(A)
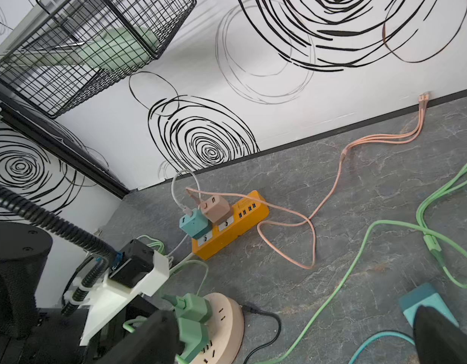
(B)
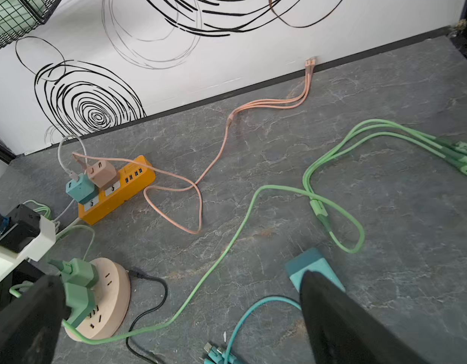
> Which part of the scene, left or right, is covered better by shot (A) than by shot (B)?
Left
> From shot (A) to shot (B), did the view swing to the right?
Yes
